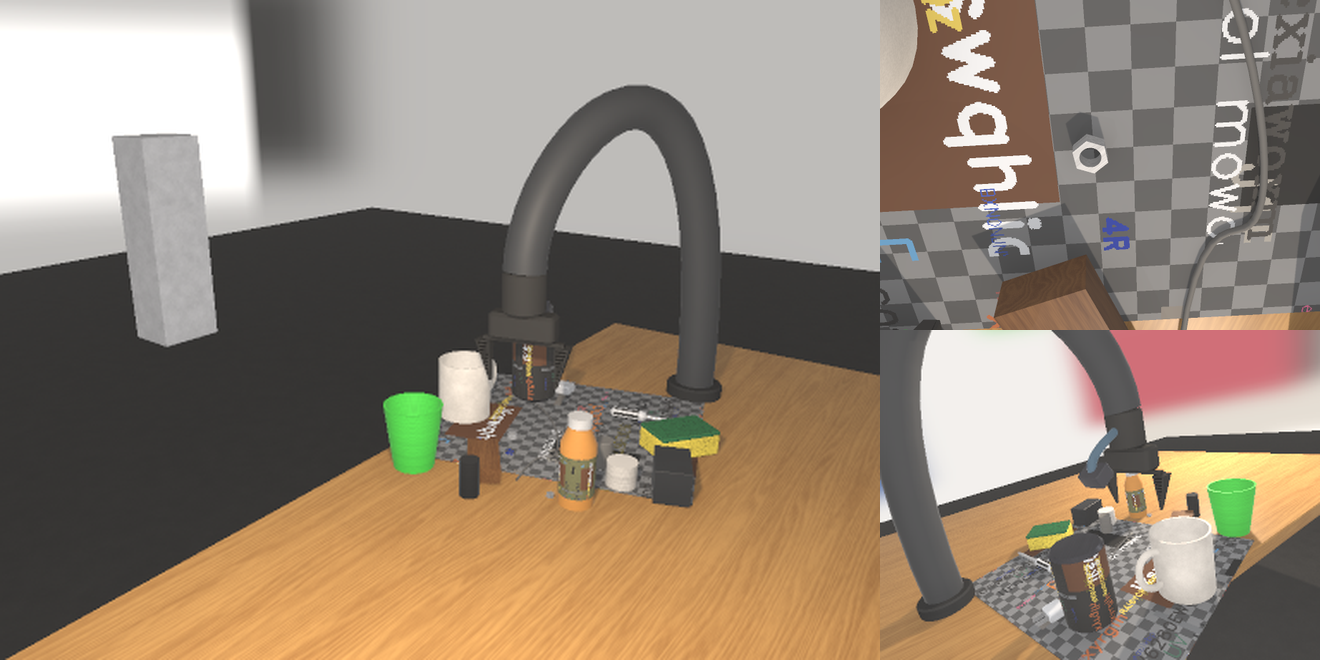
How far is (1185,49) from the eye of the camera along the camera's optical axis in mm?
166

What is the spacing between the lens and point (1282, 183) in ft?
0.638

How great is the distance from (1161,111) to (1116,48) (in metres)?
0.031

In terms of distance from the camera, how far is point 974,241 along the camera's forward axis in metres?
0.208

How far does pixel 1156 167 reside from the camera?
190 mm

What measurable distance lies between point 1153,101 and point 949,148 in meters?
0.084

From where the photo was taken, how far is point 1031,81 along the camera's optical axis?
0.561 ft

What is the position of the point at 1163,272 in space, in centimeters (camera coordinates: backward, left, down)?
(-21.9, -3.1, 5.2)

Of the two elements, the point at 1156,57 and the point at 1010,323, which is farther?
the point at 1010,323

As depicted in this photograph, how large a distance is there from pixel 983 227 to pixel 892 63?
0.086 m

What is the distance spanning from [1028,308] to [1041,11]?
0.403 ft

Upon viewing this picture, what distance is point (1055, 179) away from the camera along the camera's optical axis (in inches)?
7.58

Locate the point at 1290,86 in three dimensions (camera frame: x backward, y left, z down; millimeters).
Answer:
(-173, -73, -30)

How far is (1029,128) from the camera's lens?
0.592 ft

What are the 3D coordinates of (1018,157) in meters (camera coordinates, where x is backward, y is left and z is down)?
(-0.187, 0.033, -0.003)

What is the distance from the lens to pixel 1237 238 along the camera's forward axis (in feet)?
0.685

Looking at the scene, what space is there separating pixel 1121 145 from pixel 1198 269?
7.5 cm

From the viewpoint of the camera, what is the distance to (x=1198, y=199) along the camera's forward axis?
0.650ft
